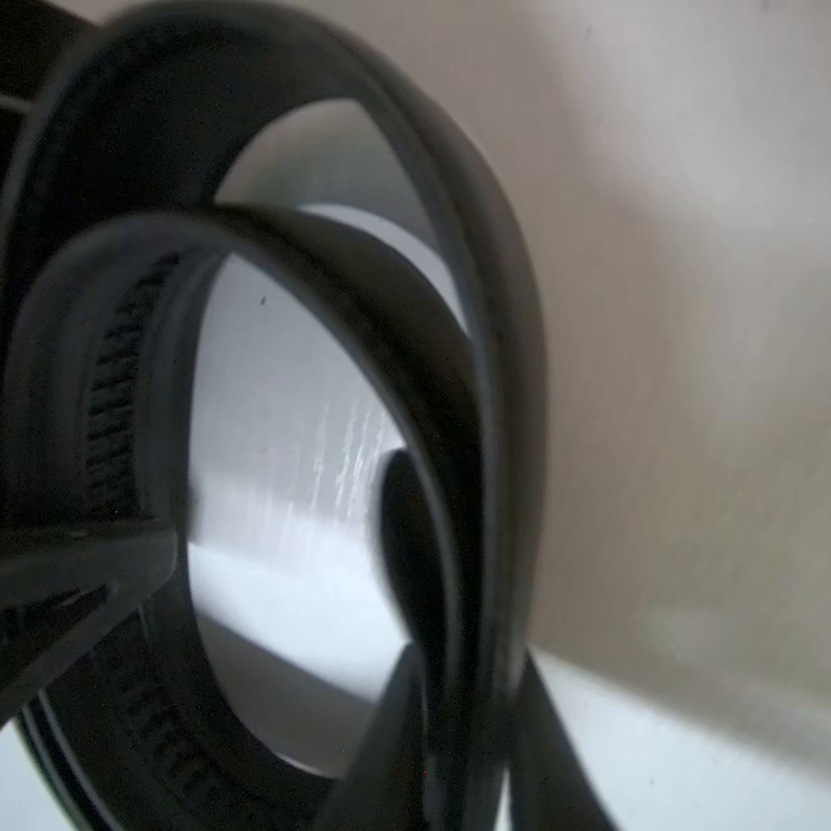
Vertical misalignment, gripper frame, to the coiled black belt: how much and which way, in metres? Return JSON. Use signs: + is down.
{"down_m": -0.076}
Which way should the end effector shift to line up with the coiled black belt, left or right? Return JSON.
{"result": "left"}
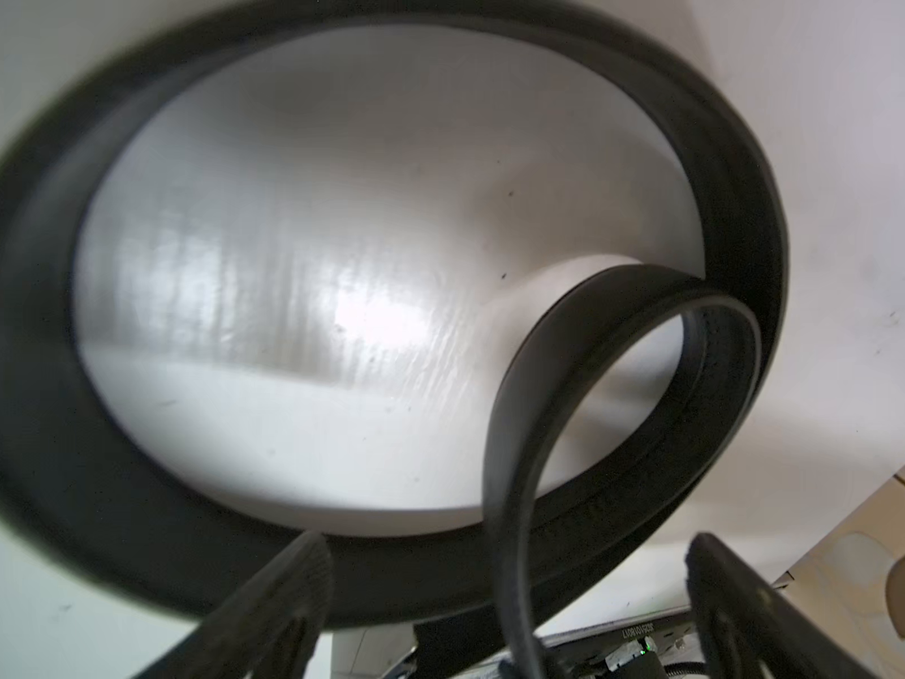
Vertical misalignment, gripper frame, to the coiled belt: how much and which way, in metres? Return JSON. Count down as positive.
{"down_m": -0.019}
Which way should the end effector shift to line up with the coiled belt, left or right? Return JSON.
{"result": "left"}
